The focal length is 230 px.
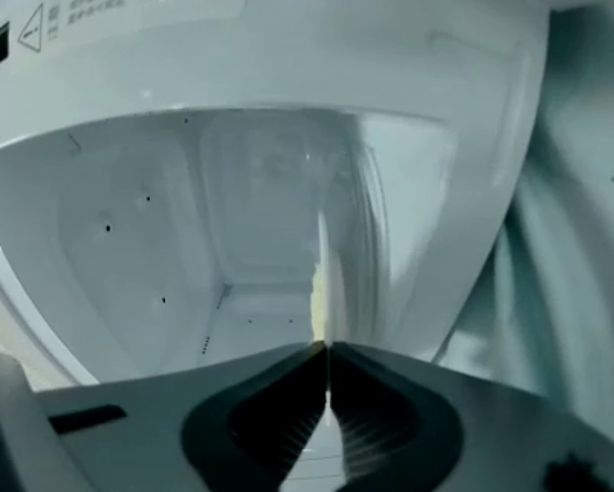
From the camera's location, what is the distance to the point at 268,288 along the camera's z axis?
38.8 centimetres

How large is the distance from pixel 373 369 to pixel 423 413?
2.8cm

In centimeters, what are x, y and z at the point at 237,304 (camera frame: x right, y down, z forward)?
(-11.3, 9.6, 36.9)

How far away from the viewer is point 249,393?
0.063 m

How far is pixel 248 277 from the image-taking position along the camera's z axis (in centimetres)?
38.6

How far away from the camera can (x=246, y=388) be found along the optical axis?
0.216 feet

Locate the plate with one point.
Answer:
(323, 288)

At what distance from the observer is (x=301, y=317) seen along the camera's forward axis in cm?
35.6

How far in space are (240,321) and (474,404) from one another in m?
0.338

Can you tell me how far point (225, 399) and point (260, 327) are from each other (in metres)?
0.296

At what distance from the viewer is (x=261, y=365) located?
83mm

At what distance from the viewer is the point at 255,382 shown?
0.230ft

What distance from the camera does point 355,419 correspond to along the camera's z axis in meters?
0.088

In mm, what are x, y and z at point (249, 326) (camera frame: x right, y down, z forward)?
(-87, 121, 341)
